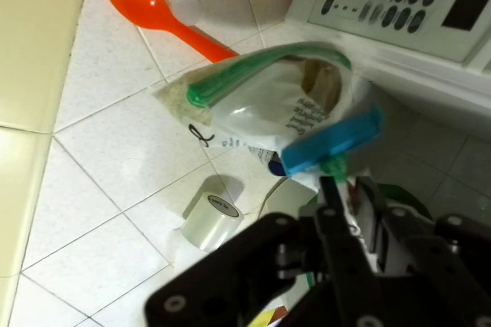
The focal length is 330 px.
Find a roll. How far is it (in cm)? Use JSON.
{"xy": [214, 218], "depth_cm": 37.3}
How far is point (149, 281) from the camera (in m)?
0.428
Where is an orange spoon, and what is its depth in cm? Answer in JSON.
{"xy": [149, 15], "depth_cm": 27.9}
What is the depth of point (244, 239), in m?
0.110
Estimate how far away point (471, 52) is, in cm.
19.5
